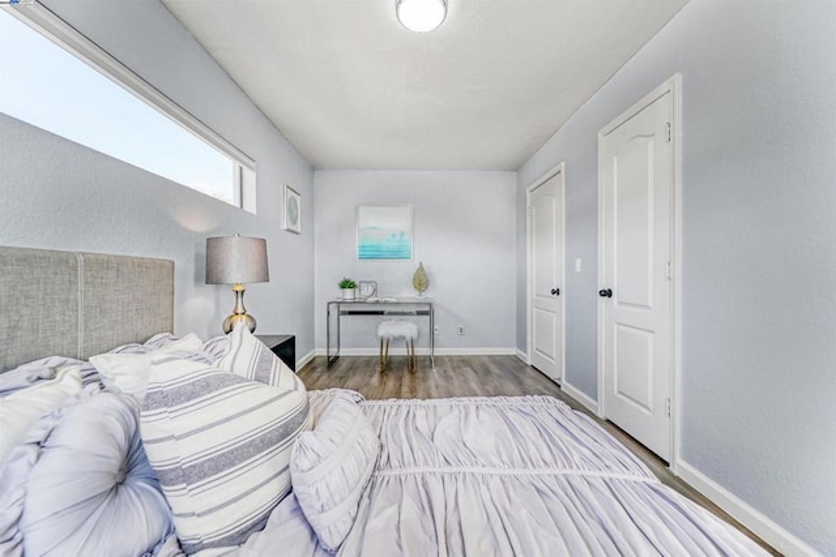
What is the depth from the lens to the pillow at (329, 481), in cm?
70.7
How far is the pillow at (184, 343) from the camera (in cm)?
120.5
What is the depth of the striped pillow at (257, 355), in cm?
92.6
